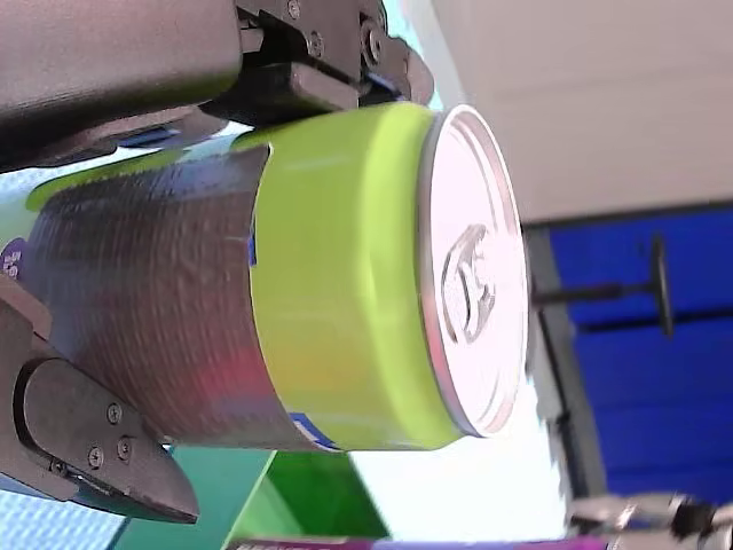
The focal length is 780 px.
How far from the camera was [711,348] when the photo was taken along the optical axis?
2548 millimetres

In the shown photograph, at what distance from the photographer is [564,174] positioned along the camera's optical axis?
240.7 cm

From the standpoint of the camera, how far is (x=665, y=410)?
2.84 m

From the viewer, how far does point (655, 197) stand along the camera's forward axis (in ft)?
7.53

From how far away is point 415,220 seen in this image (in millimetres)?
103

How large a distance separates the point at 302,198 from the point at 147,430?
0.05 meters

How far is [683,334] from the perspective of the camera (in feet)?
8.46

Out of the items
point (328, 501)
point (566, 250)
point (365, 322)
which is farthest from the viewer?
point (566, 250)

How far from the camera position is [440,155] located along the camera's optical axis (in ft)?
0.36

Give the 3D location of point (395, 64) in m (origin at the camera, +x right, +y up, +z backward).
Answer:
(0.018, 0.052, -0.154)

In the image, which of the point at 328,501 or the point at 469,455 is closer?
the point at 328,501

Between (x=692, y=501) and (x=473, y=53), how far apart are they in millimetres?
1614

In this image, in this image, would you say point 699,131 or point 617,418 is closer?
point 699,131

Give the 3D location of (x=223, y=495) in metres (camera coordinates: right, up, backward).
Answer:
(-0.027, -0.055, -0.232)

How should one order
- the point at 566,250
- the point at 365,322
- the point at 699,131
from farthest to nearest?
the point at 566,250, the point at 699,131, the point at 365,322

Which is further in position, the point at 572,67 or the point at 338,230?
the point at 572,67

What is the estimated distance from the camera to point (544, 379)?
9.392 feet

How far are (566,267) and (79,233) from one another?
8.800 feet

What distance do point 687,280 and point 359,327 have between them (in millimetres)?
2676

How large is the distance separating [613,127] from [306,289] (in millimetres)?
2396

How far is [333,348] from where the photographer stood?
0.10 meters

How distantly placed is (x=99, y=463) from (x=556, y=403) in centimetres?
305.8

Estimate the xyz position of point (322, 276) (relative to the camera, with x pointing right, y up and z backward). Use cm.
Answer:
(0.1, 0.5, -10.3)
